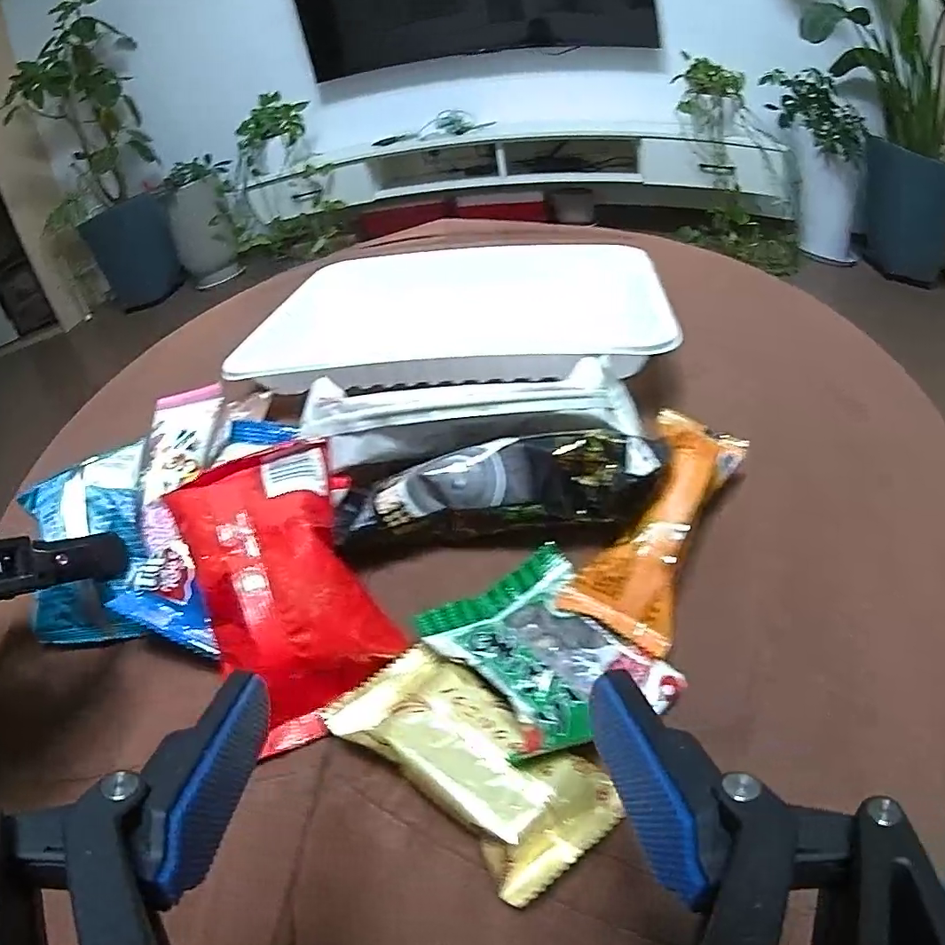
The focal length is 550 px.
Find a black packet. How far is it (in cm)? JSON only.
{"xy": [549, 478], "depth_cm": 21.1}
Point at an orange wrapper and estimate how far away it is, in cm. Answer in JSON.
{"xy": [624, 591], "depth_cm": 18.8}
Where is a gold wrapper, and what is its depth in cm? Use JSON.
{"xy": [426, 715], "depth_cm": 17.2}
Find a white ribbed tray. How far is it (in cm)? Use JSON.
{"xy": [505, 311], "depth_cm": 38.1}
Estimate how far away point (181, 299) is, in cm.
212.9
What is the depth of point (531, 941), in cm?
12.3
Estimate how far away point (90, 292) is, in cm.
230.5
